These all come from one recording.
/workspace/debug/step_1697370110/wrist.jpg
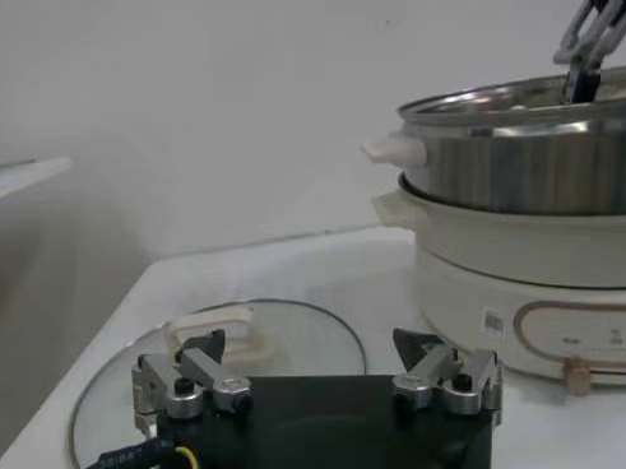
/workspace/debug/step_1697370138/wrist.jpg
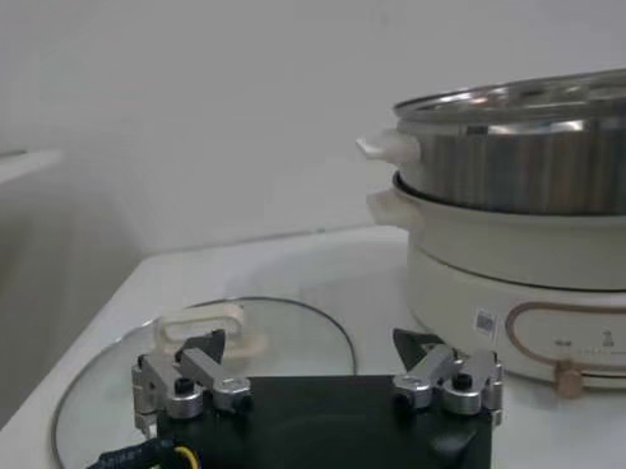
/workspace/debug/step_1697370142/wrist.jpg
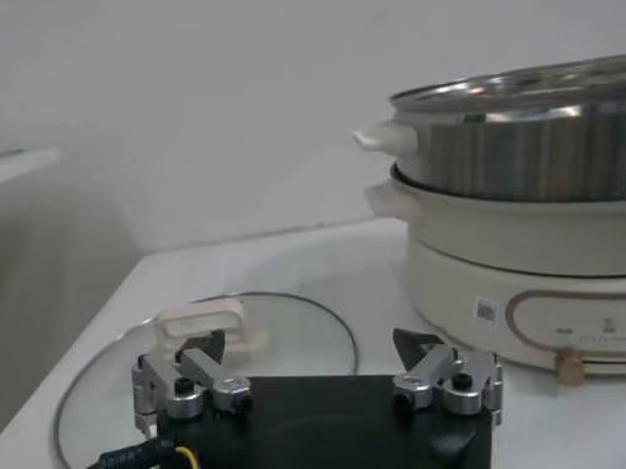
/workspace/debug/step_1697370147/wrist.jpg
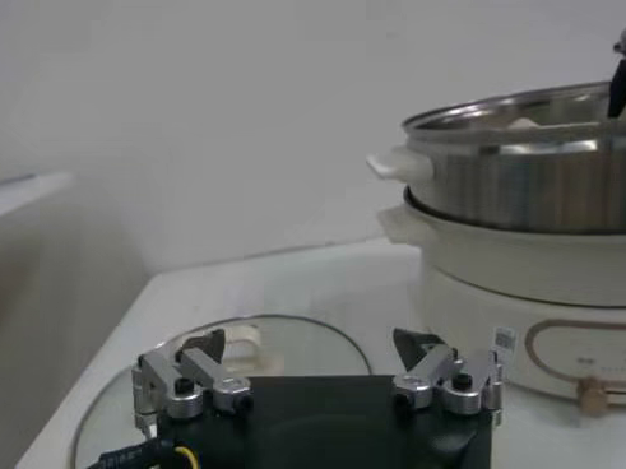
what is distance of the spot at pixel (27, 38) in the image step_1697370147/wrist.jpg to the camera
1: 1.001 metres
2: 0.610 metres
2
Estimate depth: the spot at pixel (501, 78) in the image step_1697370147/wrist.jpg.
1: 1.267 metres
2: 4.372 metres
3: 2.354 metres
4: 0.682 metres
4
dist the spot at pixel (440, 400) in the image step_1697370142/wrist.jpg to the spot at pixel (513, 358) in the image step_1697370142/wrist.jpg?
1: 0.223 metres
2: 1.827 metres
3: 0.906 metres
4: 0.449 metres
1
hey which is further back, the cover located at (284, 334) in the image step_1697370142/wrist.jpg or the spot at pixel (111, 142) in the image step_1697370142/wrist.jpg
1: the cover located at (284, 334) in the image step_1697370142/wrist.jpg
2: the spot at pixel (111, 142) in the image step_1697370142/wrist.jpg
2
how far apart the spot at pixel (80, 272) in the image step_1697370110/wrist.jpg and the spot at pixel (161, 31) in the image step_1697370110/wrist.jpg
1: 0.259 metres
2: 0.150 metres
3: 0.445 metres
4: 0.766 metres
3
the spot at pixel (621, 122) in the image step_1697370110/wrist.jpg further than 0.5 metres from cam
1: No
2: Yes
1
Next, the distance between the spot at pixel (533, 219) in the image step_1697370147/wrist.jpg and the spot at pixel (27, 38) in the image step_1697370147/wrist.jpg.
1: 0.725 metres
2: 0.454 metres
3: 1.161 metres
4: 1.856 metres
1
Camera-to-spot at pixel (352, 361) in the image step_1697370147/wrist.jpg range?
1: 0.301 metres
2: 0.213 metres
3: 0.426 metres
3
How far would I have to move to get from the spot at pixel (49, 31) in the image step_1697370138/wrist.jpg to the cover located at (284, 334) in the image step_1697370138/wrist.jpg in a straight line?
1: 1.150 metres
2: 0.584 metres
2
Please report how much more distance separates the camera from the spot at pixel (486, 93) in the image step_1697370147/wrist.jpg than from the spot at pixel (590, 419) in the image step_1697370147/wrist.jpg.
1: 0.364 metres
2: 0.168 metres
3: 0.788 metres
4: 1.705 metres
1
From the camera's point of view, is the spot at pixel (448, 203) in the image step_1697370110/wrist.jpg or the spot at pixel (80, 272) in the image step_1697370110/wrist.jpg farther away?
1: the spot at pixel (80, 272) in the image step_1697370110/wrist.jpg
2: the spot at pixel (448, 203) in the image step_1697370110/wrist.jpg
1
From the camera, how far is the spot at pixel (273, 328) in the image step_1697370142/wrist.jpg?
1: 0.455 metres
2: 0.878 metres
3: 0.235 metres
1
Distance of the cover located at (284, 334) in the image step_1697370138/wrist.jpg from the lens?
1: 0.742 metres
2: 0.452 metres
2
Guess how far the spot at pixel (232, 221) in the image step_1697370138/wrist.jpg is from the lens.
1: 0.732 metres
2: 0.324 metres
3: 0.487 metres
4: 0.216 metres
1
